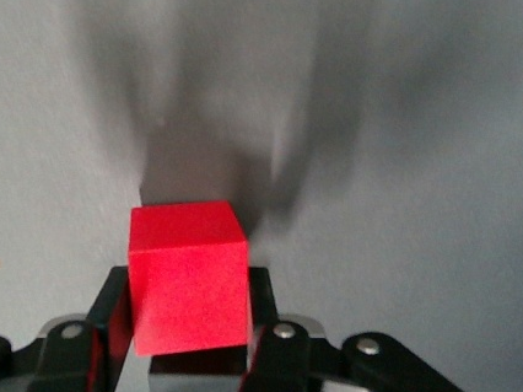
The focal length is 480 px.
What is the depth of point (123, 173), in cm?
16.6
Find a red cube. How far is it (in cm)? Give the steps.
Pixel: (187, 247)
Edges: (184, 204), (194, 349)
Size in pixels = sqrt((194 - 184)**2 + (349 - 204)**2) = 145 px
Actual size ~ 4.7 cm
Depth = focal length * actual size / size in pixels = 480 * 4.7 / 145 = 15.6 cm
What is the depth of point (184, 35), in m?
0.145
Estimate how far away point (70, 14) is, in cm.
14.4
